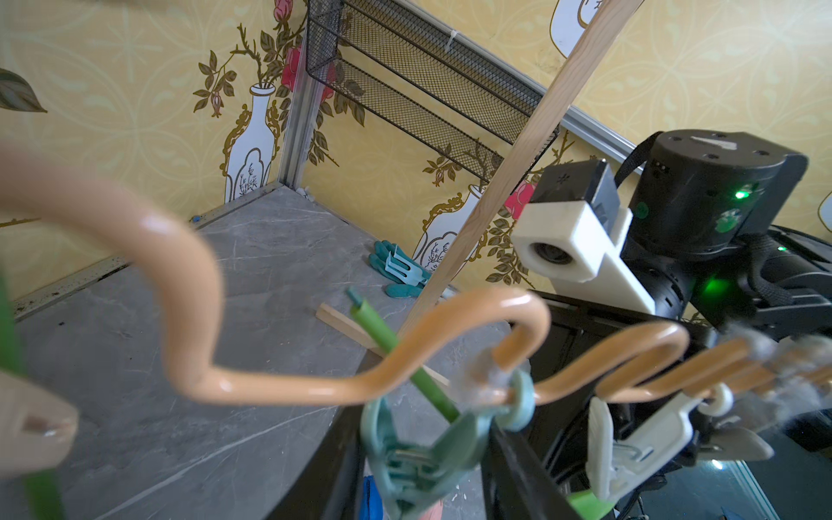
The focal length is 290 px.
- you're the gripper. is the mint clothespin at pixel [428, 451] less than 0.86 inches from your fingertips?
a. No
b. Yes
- b
